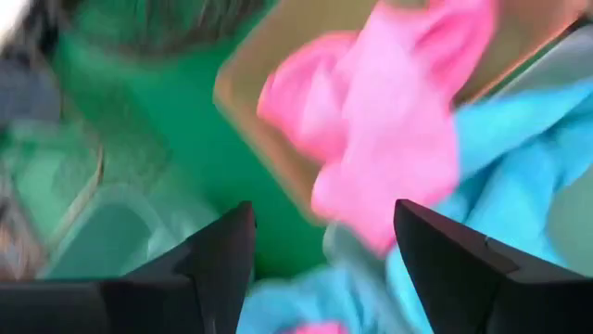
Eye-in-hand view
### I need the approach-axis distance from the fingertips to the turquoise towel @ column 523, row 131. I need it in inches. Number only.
4.0

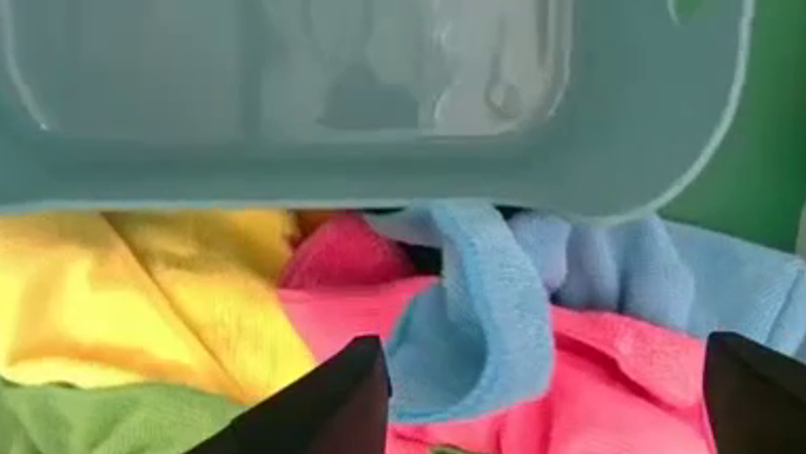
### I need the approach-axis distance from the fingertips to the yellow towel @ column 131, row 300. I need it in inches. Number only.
5.2

